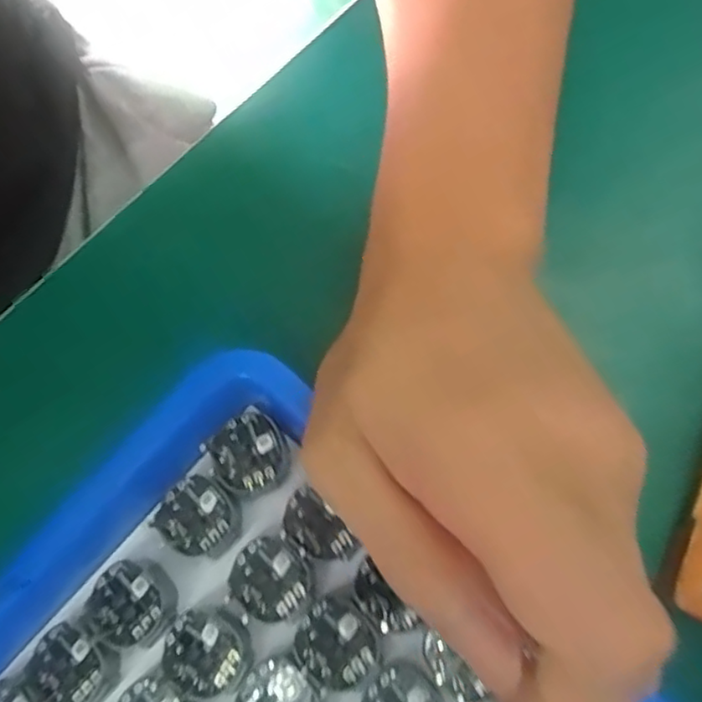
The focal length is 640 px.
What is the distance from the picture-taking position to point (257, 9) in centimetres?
128.9

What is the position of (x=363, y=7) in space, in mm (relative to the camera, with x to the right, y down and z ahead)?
(5, -137, 254)

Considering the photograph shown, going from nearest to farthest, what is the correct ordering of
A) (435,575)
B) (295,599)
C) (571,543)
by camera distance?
(571,543) → (435,575) → (295,599)

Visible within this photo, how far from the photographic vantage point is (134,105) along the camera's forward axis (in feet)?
1.206

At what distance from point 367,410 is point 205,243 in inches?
6.63

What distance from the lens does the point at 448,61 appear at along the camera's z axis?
21.2 centimetres

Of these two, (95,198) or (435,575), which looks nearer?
(435,575)

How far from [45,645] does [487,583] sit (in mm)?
155

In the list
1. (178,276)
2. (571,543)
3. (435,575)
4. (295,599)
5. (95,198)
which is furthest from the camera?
(95,198)

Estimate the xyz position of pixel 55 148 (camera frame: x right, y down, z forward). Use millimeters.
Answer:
(-162, -111, 350)

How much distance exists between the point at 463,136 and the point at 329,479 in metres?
0.120

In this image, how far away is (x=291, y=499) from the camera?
21.4 centimetres

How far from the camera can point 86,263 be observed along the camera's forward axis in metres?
0.288

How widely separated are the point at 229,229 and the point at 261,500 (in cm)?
13.2

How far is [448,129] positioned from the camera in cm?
20.9

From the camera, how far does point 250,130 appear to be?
0.944ft

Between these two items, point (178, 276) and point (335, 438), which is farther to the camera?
point (178, 276)

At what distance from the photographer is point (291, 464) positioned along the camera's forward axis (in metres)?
0.216

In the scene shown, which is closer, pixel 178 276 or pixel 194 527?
pixel 194 527

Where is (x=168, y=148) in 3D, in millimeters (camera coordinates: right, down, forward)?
(-102, -114, 358)

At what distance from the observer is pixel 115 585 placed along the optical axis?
0.696 ft

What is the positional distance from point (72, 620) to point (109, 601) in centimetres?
1.3

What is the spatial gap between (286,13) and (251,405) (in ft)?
4.114
